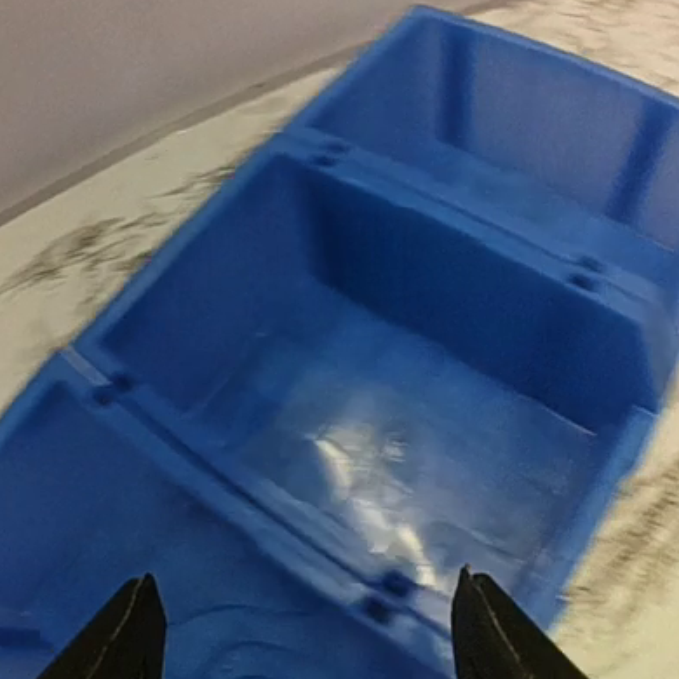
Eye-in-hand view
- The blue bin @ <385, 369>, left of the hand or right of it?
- right
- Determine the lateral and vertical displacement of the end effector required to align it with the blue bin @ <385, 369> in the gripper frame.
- right by 4.7 cm, down by 8.9 cm
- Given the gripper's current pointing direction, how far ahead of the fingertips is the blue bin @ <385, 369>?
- 22.9 cm
